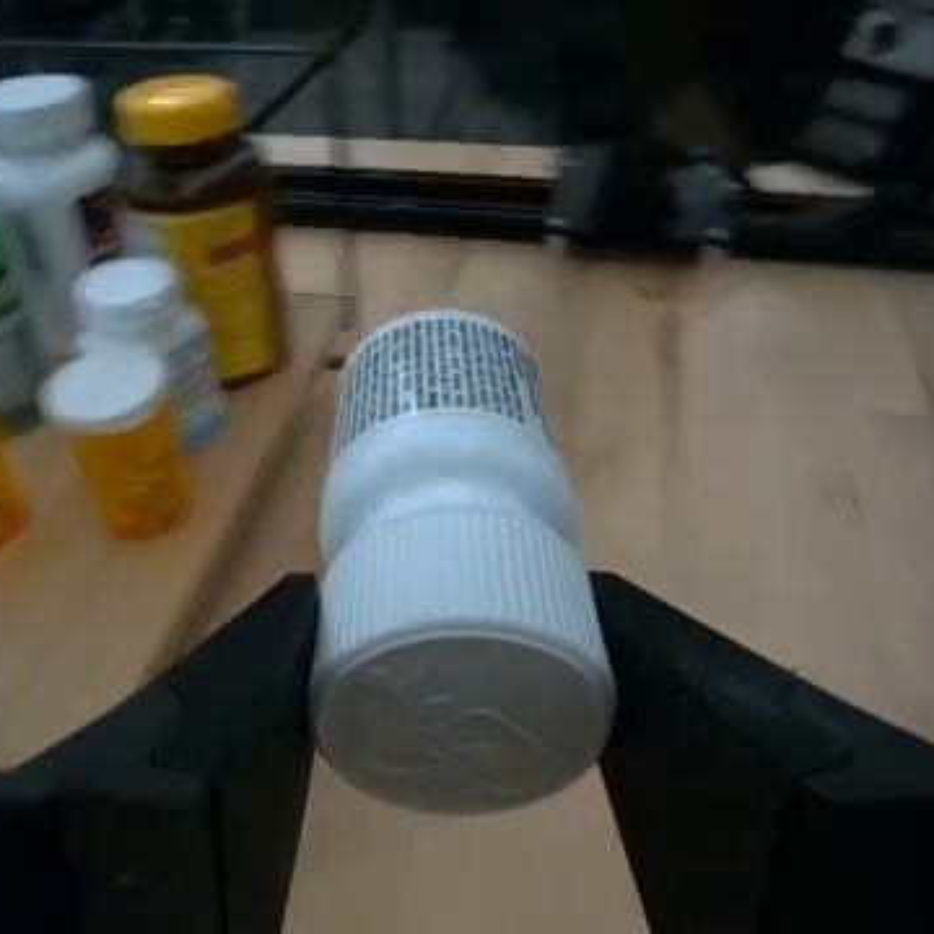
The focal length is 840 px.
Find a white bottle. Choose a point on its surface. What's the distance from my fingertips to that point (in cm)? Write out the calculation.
Where the fingertips would meet: at (459, 621), depth ≈ 11.0 cm
White bottle: at (131, 310), depth ≈ 33.2 cm
Ahead = object depth − fingertip depth = 33.2 − 11.0 = 22.2 cm
Right of the fingertips ≈ -10.9 cm
Down from the fingertips ≈ -8.4 cm
Straight-line distance = √(ahead² + right² + down²) = √(22.2² + (-10.9)² + (-8.4)²) = 26.1 cm
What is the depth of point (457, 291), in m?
0.575
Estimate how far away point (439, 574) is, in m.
0.087
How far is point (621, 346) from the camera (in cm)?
51.6
